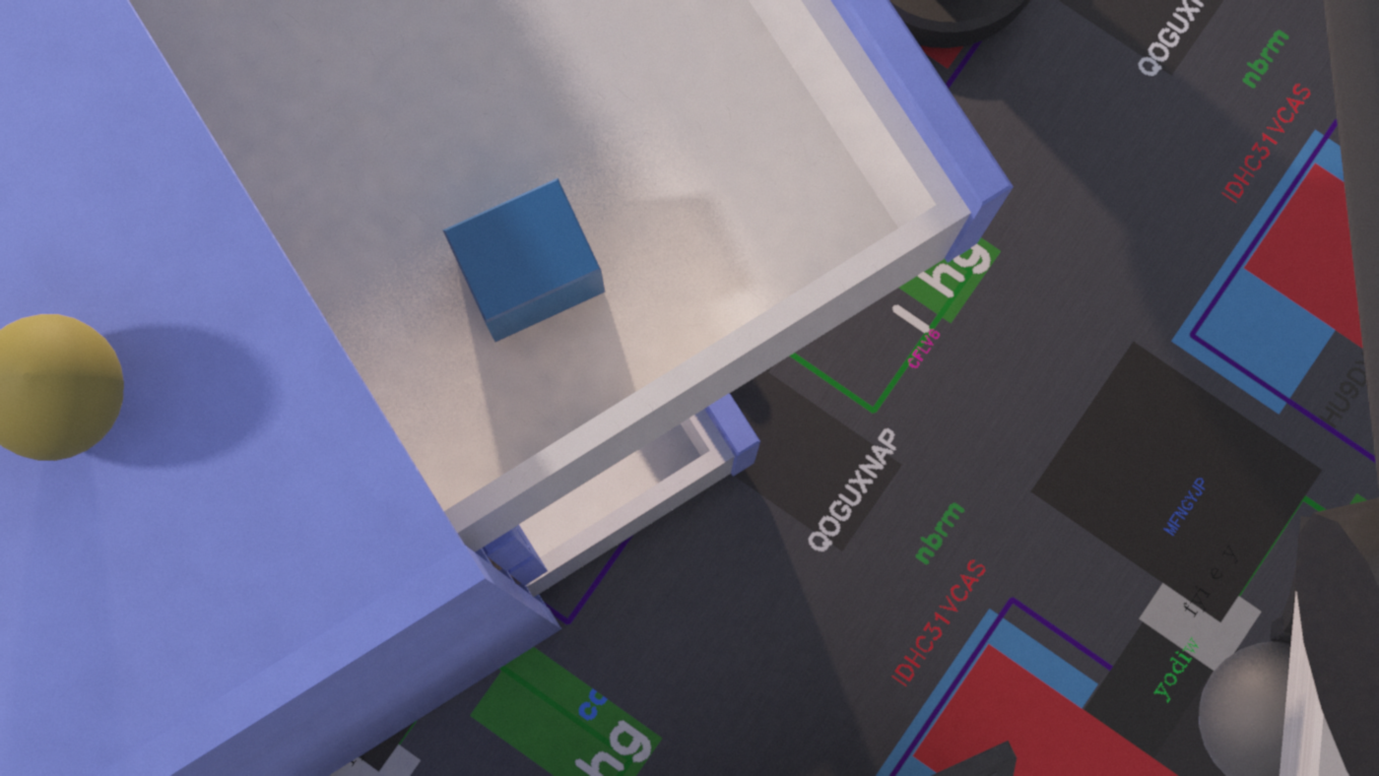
quick check: the ball seen at (56,387) or the surface at (744,464) closer to cam?
[A] the ball seen at (56,387)
[B] the surface at (744,464)
Answer: A
what is distance of the block seen at (526,260) to the camera
[A] 402 millimetres
[B] 739 millimetres
[C] 1359 millimetres
Answer: B
Camera distance of the surface at (563,540)?
[A] 1082 millimetres
[B] 597 millimetres
[C] 182 millimetres
[D] 329 millimetres
Answer: A
Tell me the distance from the viewpoint to the surface at (3,399).
[A] 148 millimetres
[B] 630 millimetres
[C] 306 millimetres
Answer: B
How far from the camera would you say the surface at (518,302) is?
[A] 1471 millimetres
[B] 737 millimetres
[C] 370 millimetres
[D] 185 millimetres
Answer: B
Please tell me the depth of the surface at (579,489) as seen from the camera.
[A] 1085 millimetres
[B] 2203 millimetres
Answer: A
